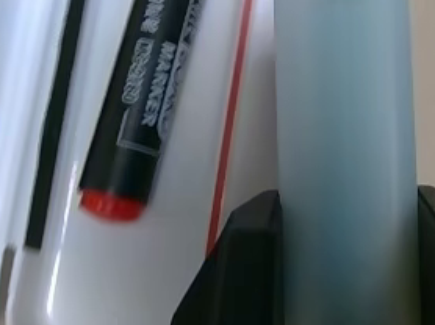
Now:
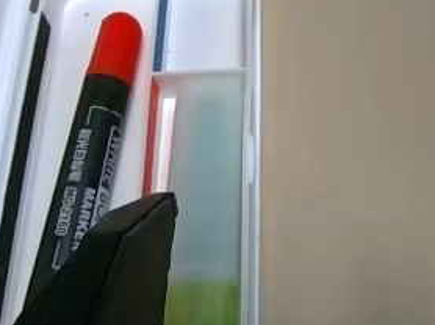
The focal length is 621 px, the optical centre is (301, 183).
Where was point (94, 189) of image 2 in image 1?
[173, 45]
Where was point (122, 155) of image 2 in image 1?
[211, 0]
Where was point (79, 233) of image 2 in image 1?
[151, 103]
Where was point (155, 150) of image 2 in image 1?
[254, 1]
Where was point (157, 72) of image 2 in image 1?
out of view
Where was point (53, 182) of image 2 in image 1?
[122, 25]
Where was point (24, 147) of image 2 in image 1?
out of view
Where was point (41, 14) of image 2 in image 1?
out of view
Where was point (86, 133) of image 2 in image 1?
out of view
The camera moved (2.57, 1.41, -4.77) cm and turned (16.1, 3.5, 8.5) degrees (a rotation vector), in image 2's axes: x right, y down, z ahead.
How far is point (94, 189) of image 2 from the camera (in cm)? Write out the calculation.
Match in image 1: (173, 45)
Lens distortion: small
With the camera's turn undone = (173, 45) rotated by (-16.1, -3.5, -8.5) degrees = (129, 244)
Disparity in y = 244 − 189 = 55 px
Pixels from centre = 244 − 183 = 61 px
Depth = (focal length × move down − pixels from centre × move ahead) / disparity = (621 × 1.41 − 61 × (-4.77)) / 55 = (875.61 − (-290.97)) / 55 = 1166.58 / 55 = 21.2 cm
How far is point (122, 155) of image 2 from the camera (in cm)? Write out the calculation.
Match in image 1: (211, 0)
Lens distortion: small
With the camera's turn undone = (211, 0) rotated by (-16.1, -3.5, -8.5) degrees = (163, 195)
Disparity in x = 163 − 122 = 41 px
Pixels from centre = 163 − 301 = -138 px
Depth = (focal length × move right − pixels from centre × move ahead) / disparity = (621 × 2.57 − (-138) × (-4.77)) / 41 = (1595.97 − 658.26) / 41 = 937.71 / 41 = 22.9 cm
